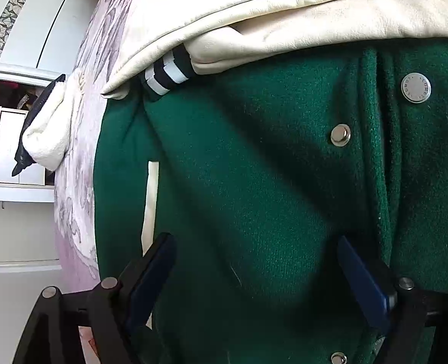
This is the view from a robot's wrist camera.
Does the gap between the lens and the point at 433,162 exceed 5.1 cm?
yep
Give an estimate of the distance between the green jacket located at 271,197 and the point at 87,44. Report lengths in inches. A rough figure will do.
34 in
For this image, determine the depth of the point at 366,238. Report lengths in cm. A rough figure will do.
9 cm
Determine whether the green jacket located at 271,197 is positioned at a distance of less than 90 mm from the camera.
nope
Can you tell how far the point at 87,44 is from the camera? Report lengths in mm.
615 mm
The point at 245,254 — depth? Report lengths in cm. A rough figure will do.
13 cm
